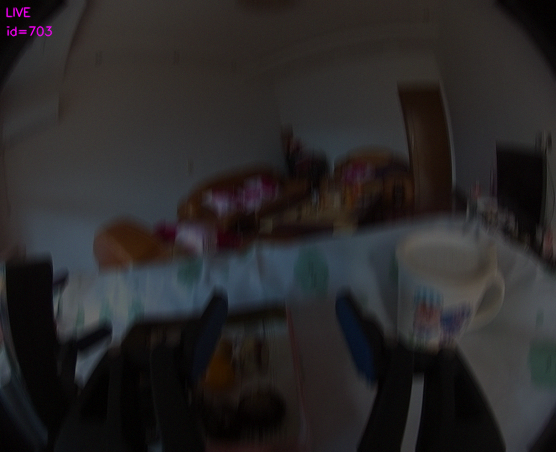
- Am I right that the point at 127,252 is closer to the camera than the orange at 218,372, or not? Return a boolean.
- False
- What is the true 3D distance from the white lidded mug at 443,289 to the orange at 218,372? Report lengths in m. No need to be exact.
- That's roughly 0.2 metres.
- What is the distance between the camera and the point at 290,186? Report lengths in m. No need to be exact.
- 3.5 metres from the camera.
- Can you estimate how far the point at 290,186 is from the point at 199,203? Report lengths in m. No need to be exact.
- Roughly 1.6 metres.
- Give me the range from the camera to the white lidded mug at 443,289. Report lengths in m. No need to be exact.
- Roughly 0.1 metres.
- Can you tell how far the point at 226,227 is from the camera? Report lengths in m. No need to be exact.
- Roughly 2.0 metres.
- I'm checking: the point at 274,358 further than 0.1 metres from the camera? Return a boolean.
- True
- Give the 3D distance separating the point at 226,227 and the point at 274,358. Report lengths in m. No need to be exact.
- 1.9 metres or so.
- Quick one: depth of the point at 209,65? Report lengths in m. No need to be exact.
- It's roughly 2.5 metres from the lens.
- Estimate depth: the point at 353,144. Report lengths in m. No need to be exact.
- 3.8 metres, roughly.
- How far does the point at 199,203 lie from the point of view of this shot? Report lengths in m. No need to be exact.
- Depth: 2.5 metres.
